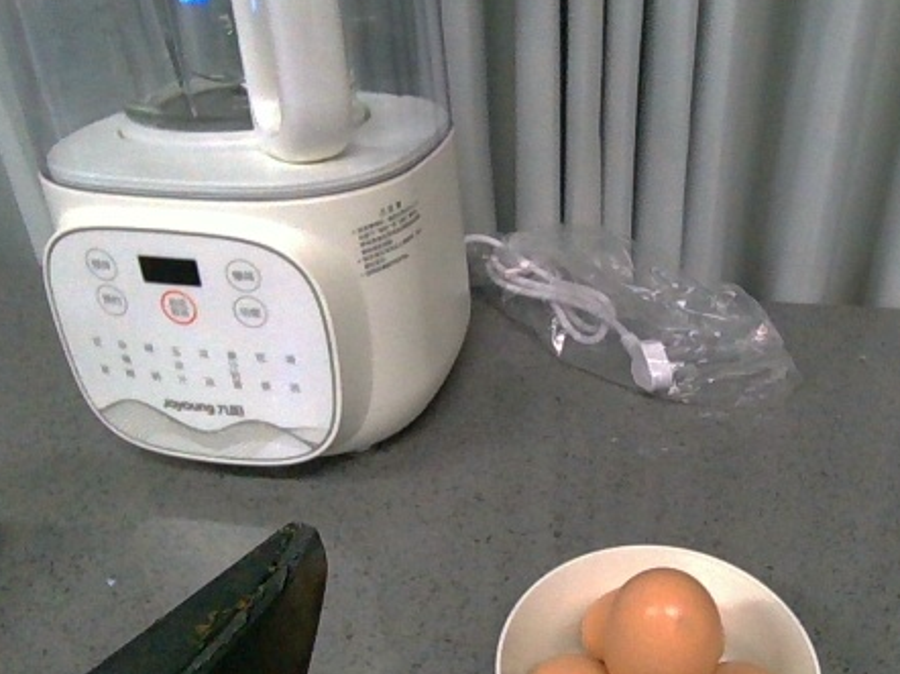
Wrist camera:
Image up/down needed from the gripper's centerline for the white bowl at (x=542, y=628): Down
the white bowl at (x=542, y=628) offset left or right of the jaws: Left 2.1 cm
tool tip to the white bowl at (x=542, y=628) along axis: 15.5 cm
